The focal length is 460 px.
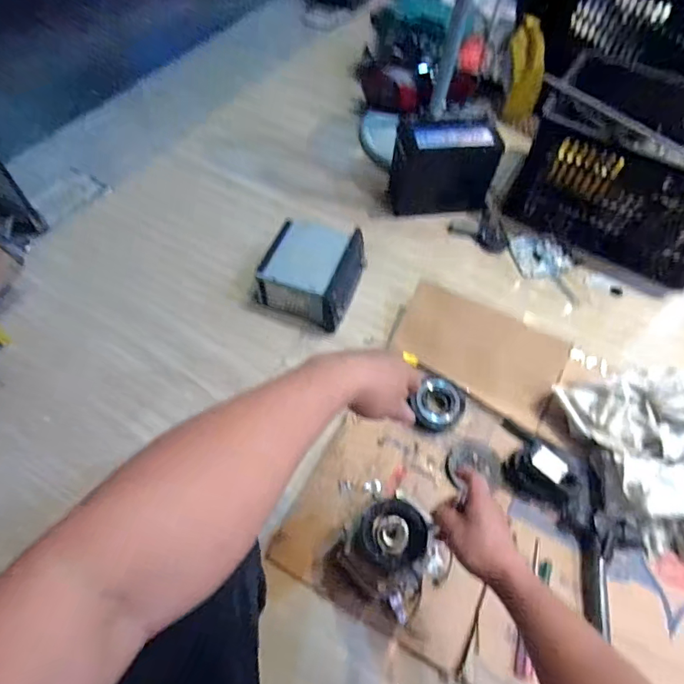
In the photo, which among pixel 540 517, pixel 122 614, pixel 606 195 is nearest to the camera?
pixel 122 614

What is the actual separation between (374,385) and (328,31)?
1919mm

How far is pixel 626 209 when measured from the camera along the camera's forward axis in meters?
1.064

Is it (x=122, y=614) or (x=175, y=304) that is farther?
(x=175, y=304)

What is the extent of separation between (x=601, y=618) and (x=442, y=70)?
1315 mm

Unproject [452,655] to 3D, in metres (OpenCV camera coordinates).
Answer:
(0.166, 0.468, 0.685)

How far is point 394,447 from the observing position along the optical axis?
86.1 cm

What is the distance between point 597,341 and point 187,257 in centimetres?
96.5

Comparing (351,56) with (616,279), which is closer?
(616,279)

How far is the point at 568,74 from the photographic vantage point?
44.40 inches

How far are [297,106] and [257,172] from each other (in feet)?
1.074

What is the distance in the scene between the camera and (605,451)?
0.808 m

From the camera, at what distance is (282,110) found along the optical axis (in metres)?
1.467

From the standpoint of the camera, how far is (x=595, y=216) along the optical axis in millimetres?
1111

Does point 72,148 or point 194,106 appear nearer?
point 72,148

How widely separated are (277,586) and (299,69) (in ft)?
5.607

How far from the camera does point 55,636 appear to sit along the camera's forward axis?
8.01 inches

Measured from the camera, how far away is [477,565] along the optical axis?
1.514 ft

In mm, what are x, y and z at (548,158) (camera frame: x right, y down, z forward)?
(488, -432, 1082)

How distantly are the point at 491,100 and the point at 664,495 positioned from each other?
4.317ft

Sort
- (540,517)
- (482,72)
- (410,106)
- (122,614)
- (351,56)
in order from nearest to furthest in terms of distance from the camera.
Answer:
(122,614), (540,517), (410,106), (482,72), (351,56)

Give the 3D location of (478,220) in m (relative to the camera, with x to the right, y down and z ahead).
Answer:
(0.359, -0.320, 1.207)

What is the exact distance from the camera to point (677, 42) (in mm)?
1180
